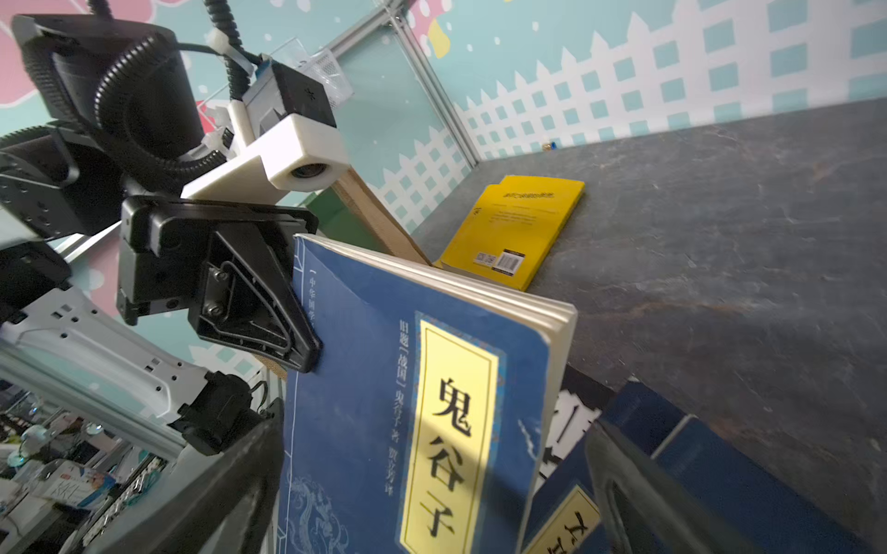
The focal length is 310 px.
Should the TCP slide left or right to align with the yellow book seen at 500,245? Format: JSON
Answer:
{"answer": "right"}
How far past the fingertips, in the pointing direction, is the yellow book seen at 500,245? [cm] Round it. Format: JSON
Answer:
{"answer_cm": 36}
